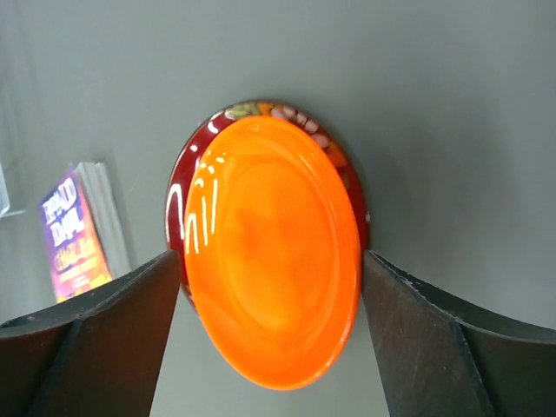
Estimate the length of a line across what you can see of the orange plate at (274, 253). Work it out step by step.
Actual span: about 14.3 cm
Opposite edges: (272, 117), (272, 388)
Span in pixels = 388 - 117 = 271 px
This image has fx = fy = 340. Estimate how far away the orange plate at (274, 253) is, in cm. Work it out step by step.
Depth = focal length * actual span / span in pixels = 340 * 14.3 / 271 = 17.9 cm
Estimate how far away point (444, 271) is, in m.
0.173
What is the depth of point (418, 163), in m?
0.177
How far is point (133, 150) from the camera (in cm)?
30.5
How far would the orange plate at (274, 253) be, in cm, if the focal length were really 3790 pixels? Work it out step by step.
Depth = focal length * actual span / span in pixels = 3790 * 14.3 / 271 = 200.0 cm
